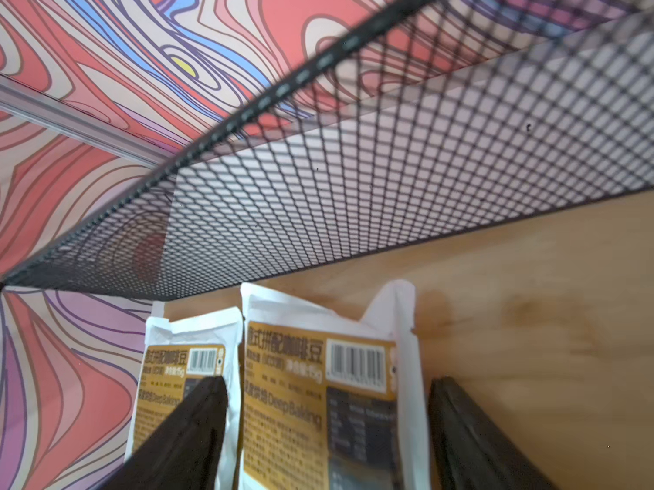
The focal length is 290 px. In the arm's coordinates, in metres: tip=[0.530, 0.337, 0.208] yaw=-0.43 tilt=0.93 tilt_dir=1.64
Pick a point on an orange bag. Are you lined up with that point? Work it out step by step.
Orange bag: pixel (327, 397)
Going straight down, the gripper lands at: (336, 395)
Offset right in the picture ~ -0.004 m
Offset up in the picture ~ -0.002 m
Picture right, in the arm's axes = (cos(yaw), sin(yaw)) = (cos(-0.43), sin(-0.43)) = (0.909, -0.417)
Picture up, in the arm's axes = (-sin(yaw), cos(yaw)) = (0.417, 0.909)
Move = offset right * picture right + offset up * picture up = -0.004 * (0.909, -0.417) + (-0.002) * (0.417, 0.909) = (-0.004, 0.000) m
Target = tip + move = (0.530, 0.337) + (-0.004, 0.000) = (0.526, 0.337) m
Distance to move = sqrt((-0.004)**2 + 0.000**2) = 0.004 m
Lined up (within 0.02 m)? 0.004 < 0.02, so yes
